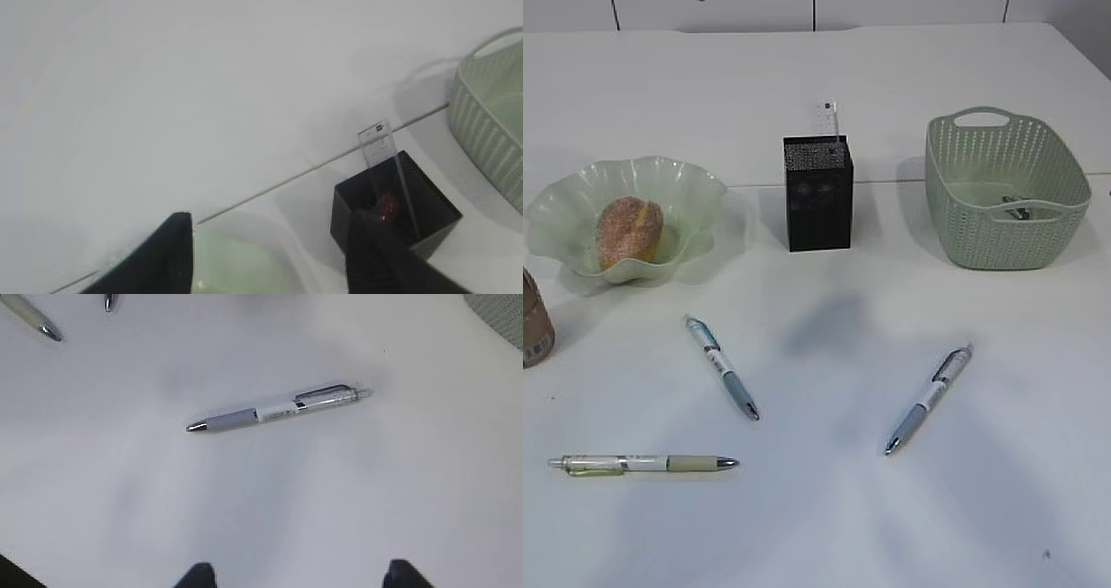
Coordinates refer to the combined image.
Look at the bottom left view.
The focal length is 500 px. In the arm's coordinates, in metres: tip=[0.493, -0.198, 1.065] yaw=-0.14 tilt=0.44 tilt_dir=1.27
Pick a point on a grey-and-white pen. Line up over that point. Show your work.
Grey-and-white pen: pixel (278, 408)
Going straight down, the gripper lands at: (264, 506)
Error right in the picture ≈ 0.011 m
Error up in the picture ≈ 0.077 m
Picture right, in the arm's axes = (cos(yaw), sin(yaw)) = (cos(-0.14), sin(-0.14)) = (0.990, -0.140)
Picture up, in the arm's axes = (-sin(yaw), cos(yaw)) = (0.140, 0.990)
Move = error right · picture right + error up · picture up = 0.011 · (0.990, -0.140) + 0.077 · (0.140, 0.990) = (0.022, 0.075) m
New position = tip + move = (0.493, -0.198) + (0.022, 0.075) = (0.515, -0.123) m
Distance to move = √(0.022² + 0.075²) = 0.078 m
Lined up already (within 0.02 m)? 0.078 ≥ 0.02, so no
